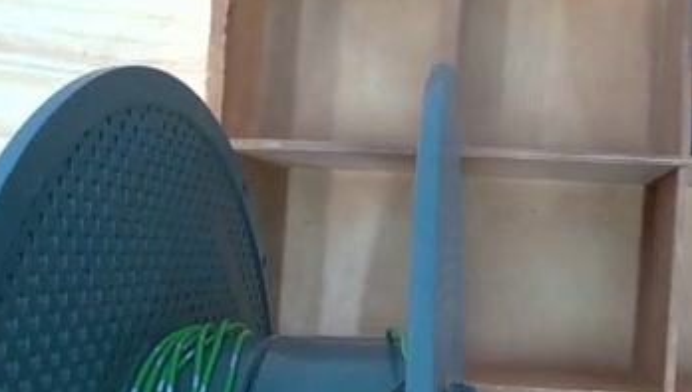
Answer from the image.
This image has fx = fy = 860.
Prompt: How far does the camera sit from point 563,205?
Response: approx. 0.340 meters

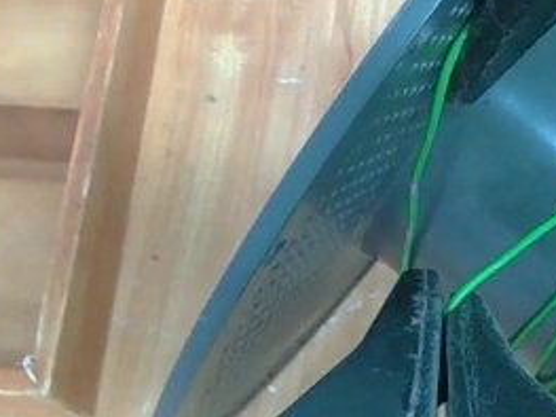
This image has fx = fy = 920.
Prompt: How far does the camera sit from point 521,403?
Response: approx. 0.091 meters

